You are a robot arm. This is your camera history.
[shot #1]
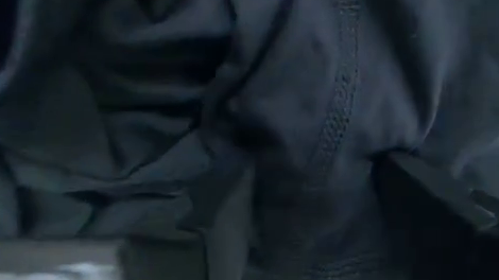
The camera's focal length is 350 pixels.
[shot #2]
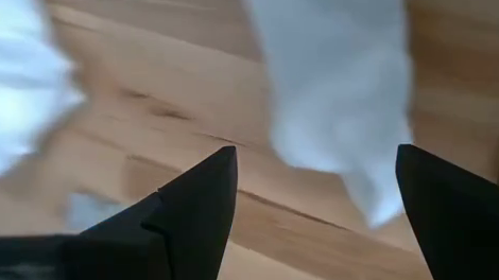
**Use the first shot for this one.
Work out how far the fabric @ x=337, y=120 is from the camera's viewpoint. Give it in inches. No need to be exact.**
3 inches.

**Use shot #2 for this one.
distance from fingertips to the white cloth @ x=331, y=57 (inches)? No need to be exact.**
4 inches from the fingertips.

